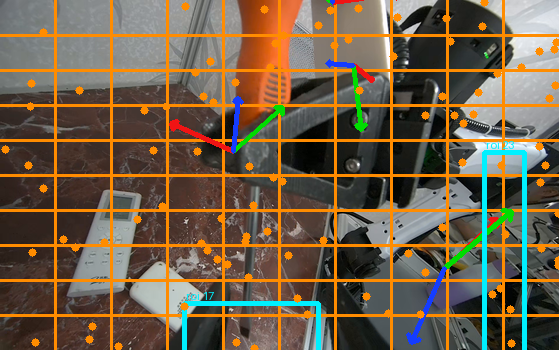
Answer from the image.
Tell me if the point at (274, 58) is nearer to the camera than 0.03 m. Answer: No
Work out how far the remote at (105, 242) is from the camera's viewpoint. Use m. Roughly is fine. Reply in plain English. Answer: The remote at (105, 242) lies at roughly 0.29 m from the camera.
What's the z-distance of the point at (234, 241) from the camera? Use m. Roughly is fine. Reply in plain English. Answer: From the look of it, the point at (234, 241) is 0.43 m from the camera.
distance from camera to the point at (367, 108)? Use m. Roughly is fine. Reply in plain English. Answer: The point at (367, 108) is at a depth of 0.09 m.
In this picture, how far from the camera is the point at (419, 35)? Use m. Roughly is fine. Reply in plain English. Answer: From the lens, the point at (419, 35) is about 0.15 m away.
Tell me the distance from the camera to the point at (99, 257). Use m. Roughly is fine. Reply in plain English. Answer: The distance from the camera to the point at (99, 257) is 0.27 m.
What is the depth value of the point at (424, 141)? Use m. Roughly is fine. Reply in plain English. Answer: The camera depth at the point at (424, 141) is 0.10 m.
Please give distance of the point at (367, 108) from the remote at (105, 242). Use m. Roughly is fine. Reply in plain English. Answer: Measured in 3D, the distance from the point at (367, 108) to the remote at (105, 242) is 0.38 m.
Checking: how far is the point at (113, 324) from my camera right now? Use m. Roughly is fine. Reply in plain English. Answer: The distance from the camera to the point at (113, 324) is 0.25 m.
